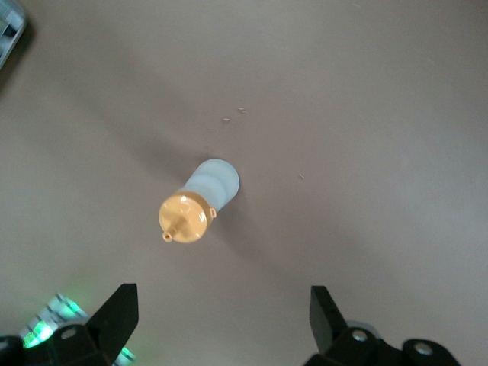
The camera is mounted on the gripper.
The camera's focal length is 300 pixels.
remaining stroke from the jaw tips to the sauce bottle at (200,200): 14cm
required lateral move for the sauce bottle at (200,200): Left
